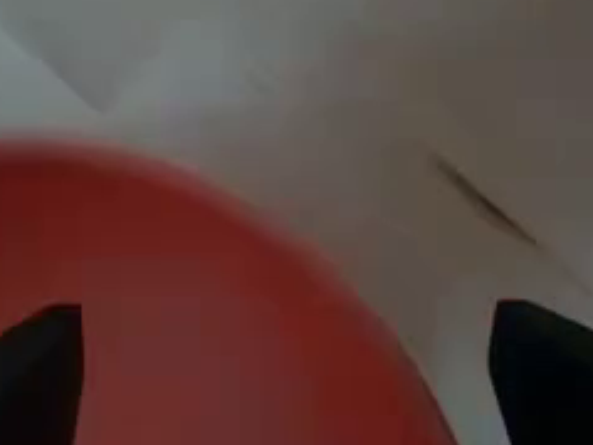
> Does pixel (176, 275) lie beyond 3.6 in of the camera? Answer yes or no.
Yes
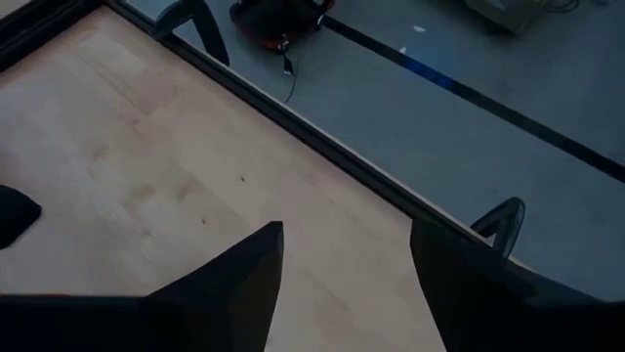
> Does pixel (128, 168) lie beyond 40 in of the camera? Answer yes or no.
No
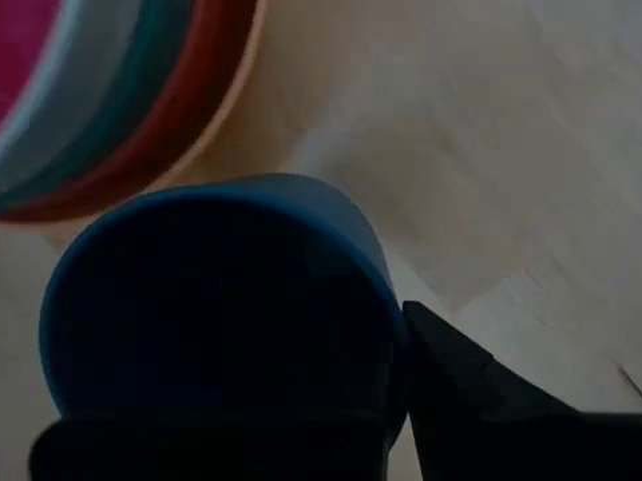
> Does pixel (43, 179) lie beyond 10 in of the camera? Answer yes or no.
No
